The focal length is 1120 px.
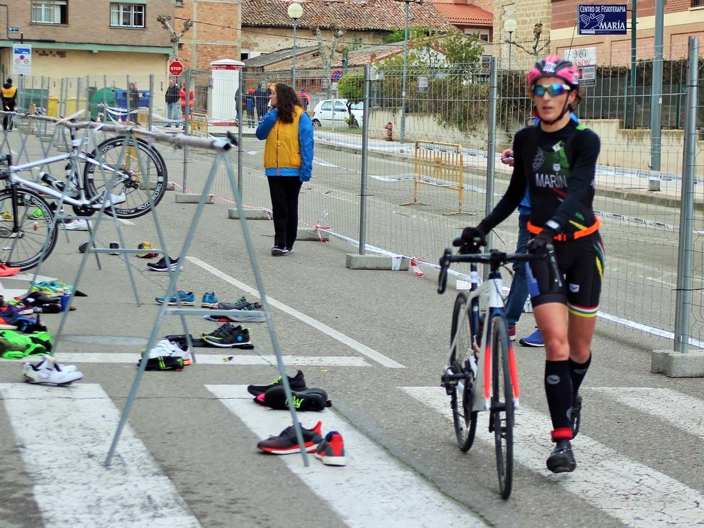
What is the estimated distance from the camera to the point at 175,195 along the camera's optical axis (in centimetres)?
2044

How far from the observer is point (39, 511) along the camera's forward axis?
4.82 metres

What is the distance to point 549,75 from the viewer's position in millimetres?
5441

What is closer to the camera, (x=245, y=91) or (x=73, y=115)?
(x=73, y=115)

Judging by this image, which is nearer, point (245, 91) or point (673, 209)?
point (673, 209)

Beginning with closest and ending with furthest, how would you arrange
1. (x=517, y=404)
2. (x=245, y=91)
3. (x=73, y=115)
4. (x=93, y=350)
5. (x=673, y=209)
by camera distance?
(x=517, y=404)
(x=93, y=350)
(x=673, y=209)
(x=73, y=115)
(x=245, y=91)

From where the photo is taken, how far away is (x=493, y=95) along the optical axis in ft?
35.5

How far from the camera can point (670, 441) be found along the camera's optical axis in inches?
249

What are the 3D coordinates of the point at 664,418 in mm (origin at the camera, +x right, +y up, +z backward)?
(1919, -948, -6845)

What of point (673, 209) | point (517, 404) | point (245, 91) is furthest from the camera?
point (245, 91)

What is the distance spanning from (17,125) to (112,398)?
1132 centimetres

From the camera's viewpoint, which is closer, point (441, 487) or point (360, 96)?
point (441, 487)

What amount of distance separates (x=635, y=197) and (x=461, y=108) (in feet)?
9.02

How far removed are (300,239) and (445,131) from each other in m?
3.19

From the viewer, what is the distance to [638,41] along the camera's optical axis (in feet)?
141

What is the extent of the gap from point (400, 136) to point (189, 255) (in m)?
2.97

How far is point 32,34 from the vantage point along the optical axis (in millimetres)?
67754

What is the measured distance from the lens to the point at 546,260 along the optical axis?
5331 mm

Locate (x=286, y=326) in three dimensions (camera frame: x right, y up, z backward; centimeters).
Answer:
(-55, -53, -938)

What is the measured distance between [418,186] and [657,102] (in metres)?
6.78

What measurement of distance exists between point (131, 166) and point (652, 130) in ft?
30.2

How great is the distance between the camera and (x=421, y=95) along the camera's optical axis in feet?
41.5

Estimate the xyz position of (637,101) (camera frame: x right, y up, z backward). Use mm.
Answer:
(2361, 1347, -9244)
